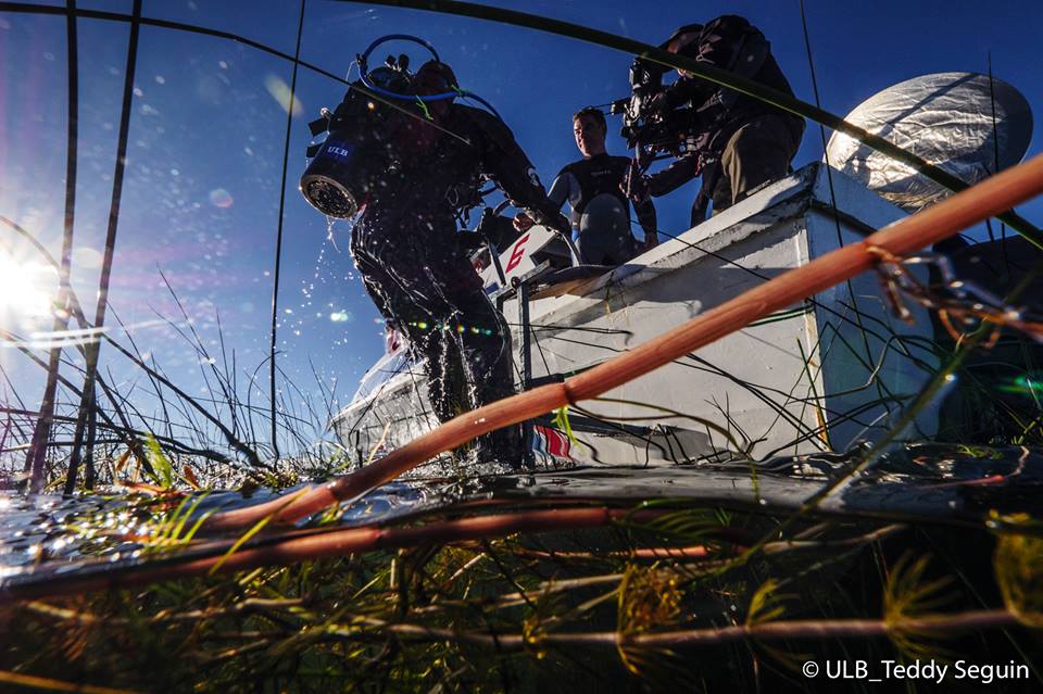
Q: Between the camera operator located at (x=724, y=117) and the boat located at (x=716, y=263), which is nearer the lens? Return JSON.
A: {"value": "boat"}
